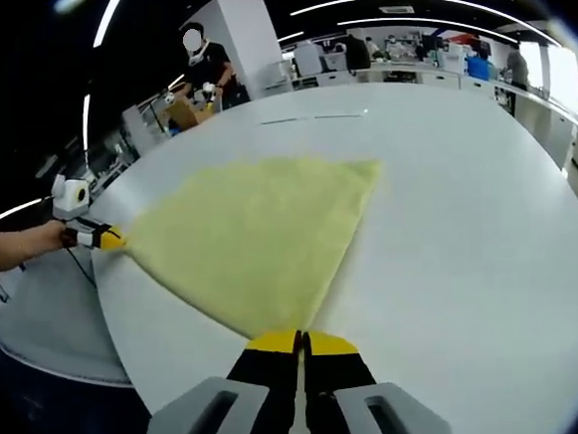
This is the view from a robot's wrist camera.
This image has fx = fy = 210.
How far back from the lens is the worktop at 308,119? The depth is 468mm.
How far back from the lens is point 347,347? The depth is 81mm.
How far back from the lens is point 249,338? The depth is 125mm.
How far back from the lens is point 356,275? The depth is 141mm.
